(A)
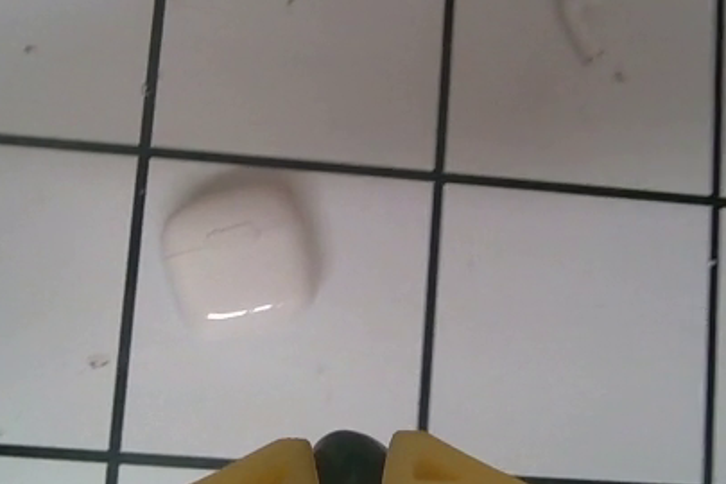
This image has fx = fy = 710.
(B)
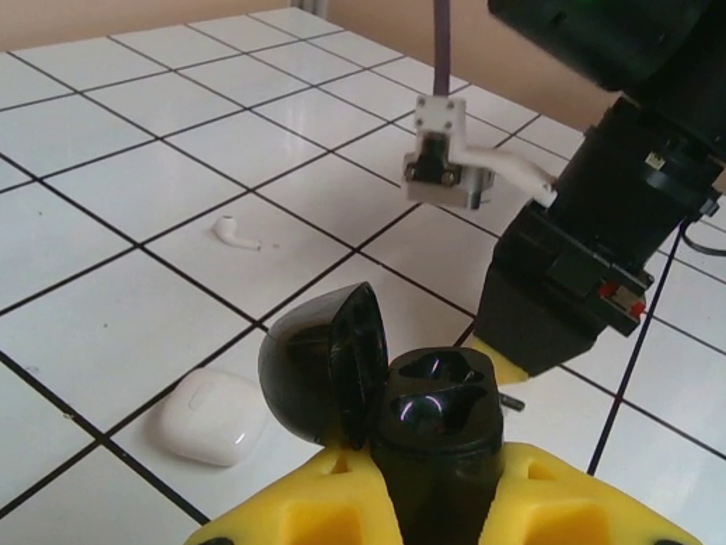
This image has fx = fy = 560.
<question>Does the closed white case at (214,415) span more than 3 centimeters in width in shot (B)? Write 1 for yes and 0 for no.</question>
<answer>1</answer>
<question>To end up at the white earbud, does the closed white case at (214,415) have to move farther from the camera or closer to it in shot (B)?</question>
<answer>Farther</answer>
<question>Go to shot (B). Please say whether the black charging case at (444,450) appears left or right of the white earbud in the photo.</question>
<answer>Right</answer>
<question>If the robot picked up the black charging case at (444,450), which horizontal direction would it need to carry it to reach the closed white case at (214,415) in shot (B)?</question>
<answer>Left</answer>
